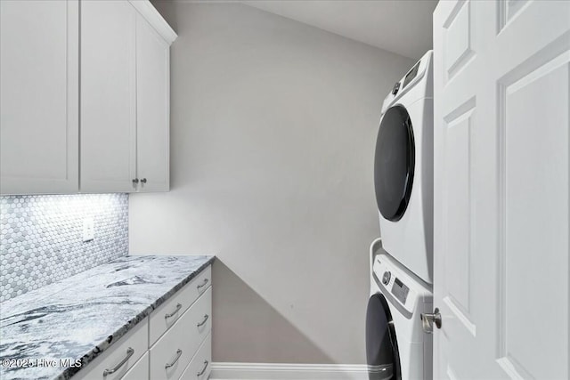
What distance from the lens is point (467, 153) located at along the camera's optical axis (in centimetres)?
88

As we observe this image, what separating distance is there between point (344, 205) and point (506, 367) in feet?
5.57

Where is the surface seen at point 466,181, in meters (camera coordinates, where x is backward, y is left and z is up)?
(-0.89, -0.47, 0.02)

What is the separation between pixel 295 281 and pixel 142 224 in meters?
1.15

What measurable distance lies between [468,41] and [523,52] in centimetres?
30

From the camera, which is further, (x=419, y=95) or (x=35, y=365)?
(x=419, y=95)

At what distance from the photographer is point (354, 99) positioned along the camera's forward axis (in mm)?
2340

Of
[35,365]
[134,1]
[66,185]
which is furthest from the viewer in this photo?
[134,1]

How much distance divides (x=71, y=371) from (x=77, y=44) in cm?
119

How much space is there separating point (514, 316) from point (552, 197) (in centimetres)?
26

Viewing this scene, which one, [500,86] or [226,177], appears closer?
[500,86]

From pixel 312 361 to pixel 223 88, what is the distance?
2.01 meters

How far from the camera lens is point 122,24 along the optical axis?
5.59 feet

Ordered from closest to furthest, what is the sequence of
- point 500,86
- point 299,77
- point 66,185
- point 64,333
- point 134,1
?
point 500,86 < point 64,333 < point 66,185 < point 134,1 < point 299,77

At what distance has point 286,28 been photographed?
2.36m

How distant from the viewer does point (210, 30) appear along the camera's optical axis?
2.38 metres

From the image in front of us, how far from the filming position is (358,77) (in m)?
2.33

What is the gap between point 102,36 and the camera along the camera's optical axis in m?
1.53

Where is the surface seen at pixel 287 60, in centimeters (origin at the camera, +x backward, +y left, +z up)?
(-236, -2, 90)

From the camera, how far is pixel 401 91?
5.01ft

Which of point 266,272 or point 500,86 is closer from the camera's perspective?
point 500,86

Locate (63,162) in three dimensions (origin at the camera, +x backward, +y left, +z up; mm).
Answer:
(-1284, 836, 104)

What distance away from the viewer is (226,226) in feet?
7.82
